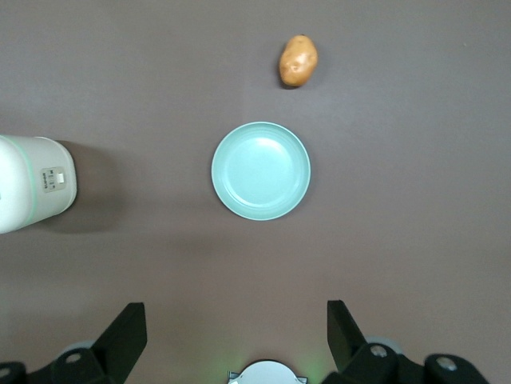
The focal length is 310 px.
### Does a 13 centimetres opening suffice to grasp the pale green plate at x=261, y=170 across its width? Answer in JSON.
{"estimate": false}

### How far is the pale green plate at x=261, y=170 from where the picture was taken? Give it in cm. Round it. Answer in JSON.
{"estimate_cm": 64}

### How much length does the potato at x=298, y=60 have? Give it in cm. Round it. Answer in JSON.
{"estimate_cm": 9}

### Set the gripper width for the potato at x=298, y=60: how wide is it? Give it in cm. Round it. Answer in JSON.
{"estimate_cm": 6}

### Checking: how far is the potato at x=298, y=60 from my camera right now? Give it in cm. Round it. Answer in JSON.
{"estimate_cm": 56}

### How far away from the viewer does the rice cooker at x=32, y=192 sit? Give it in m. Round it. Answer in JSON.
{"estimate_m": 0.50}

